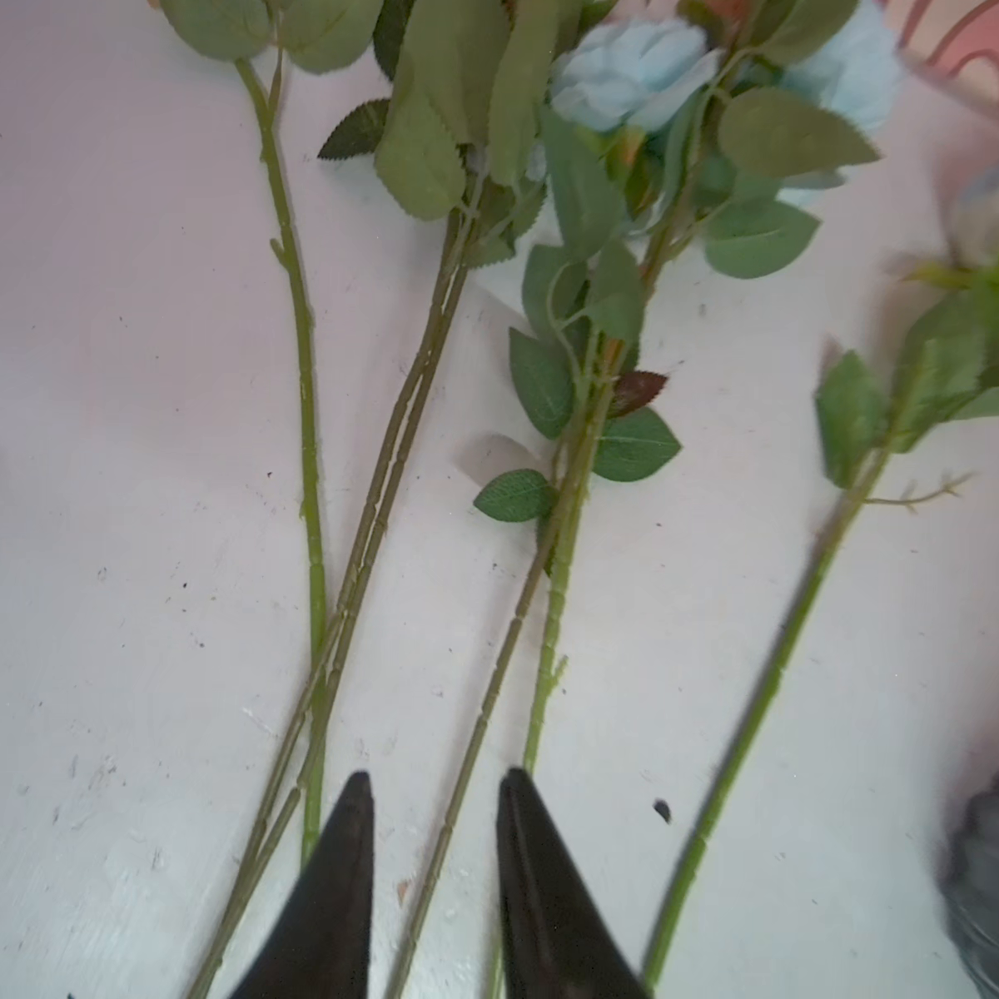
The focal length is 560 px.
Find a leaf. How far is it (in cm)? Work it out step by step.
Location: (783, 136)
Opposite edges: (790, 176), (808, 101)
Size in the image = sqrt((808 - 790)^2 + (176 - 101)^2) = 77 px
True size ≈ 2.4 cm
Distance = focal length * true size / size in the image = 560 * 2.4 / 77 = 17.5 cm
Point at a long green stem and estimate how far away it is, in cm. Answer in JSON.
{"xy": [267, 106], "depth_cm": 22.3}
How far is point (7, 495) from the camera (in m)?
0.195
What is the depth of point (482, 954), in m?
0.195
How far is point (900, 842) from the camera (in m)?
0.221
